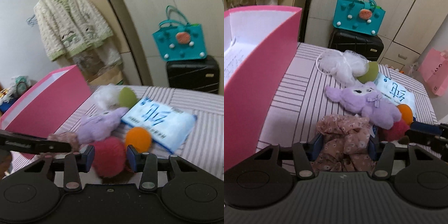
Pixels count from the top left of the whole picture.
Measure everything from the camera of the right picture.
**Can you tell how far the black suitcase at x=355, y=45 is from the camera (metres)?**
0.727 metres.

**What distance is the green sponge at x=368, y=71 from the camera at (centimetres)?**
24.4 centimetres.

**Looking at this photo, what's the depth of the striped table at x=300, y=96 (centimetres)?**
21.2 centimetres.

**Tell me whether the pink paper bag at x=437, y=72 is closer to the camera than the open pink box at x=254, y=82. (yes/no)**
No.

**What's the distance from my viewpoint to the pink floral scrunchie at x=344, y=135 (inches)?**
5.5 inches.

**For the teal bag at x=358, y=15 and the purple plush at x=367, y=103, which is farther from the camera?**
The teal bag.

